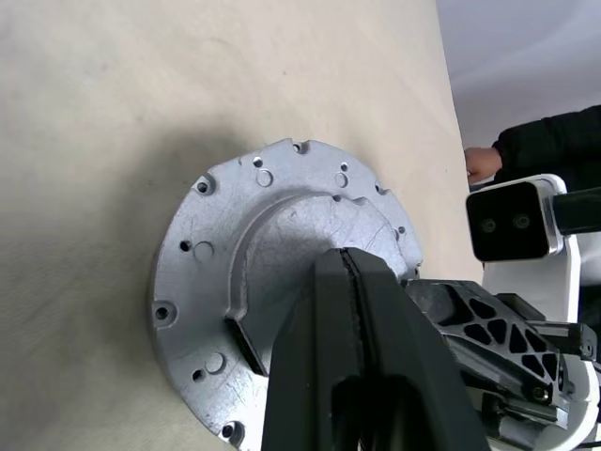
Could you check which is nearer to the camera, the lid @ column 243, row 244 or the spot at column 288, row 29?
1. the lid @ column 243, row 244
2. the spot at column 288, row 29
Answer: 1.
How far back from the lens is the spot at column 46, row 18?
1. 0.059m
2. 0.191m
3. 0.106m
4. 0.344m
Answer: 3.
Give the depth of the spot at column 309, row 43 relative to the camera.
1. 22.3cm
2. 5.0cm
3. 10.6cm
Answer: 1.
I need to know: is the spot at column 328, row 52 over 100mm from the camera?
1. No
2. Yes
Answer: 2.
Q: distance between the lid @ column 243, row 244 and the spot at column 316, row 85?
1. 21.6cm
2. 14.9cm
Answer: 2.
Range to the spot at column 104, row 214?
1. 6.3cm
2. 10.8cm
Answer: 2.
